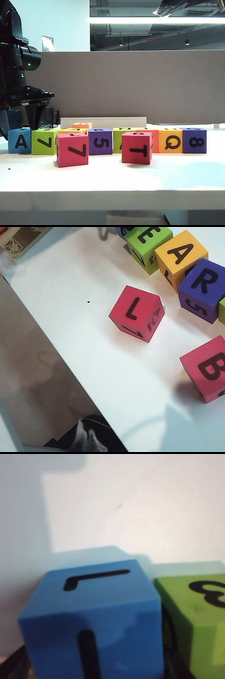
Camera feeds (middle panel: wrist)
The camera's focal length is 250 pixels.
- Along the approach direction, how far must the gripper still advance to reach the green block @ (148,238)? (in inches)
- 12.5 inches
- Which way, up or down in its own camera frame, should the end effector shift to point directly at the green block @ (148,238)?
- up
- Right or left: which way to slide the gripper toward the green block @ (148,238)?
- right
